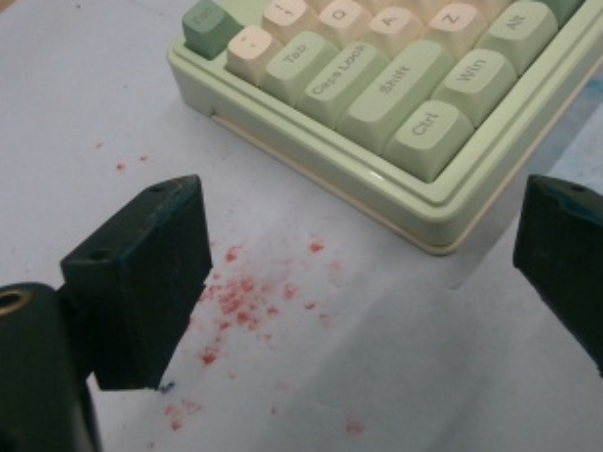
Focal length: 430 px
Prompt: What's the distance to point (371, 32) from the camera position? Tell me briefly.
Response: From where the picture was taken, point (371, 32) is about 14.3 cm away.

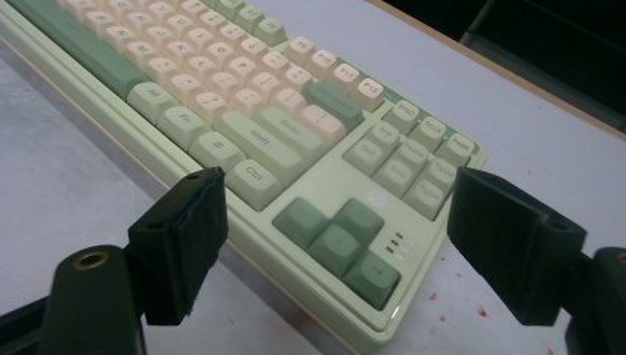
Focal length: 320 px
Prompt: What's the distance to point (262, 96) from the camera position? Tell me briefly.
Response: From where the picture was taken, point (262, 96) is about 18.6 cm away.

